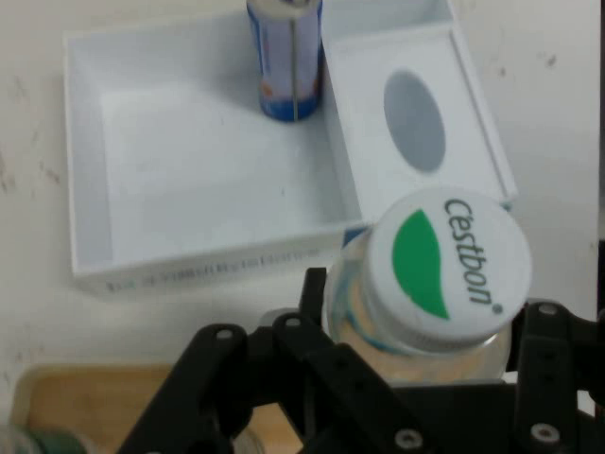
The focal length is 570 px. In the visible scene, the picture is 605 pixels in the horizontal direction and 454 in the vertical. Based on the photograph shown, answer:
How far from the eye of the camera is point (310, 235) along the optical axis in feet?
1.26

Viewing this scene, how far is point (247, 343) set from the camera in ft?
0.46

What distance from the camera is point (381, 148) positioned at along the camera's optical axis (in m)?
0.41

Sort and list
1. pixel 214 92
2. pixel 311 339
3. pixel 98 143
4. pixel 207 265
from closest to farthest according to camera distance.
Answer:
pixel 311 339
pixel 207 265
pixel 98 143
pixel 214 92

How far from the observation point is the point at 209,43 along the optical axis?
472 millimetres

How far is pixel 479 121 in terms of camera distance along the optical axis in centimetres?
42.2

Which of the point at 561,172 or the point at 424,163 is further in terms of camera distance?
the point at 561,172

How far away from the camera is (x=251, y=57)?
1.641 ft

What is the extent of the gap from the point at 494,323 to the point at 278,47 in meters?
0.32

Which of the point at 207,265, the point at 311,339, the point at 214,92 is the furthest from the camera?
the point at 214,92

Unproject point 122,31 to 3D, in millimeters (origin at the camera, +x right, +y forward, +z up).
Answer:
(-139, 444, 150)

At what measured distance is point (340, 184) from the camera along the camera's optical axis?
46.6 centimetres

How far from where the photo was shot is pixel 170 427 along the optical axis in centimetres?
10.4

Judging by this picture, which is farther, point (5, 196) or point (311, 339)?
point (5, 196)

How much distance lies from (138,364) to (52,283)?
0.10m

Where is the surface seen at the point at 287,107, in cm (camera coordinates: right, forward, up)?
(-1.3, 47.7, 9.9)

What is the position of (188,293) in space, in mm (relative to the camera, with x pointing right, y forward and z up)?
(-90, 448, -53)

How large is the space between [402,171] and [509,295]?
0.29 m

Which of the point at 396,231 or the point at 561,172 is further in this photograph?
the point at 561,172

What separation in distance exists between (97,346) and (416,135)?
0.28 metres

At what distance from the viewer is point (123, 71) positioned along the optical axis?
48.7cm

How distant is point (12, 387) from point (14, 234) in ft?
0.40

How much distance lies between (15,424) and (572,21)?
1.916ft
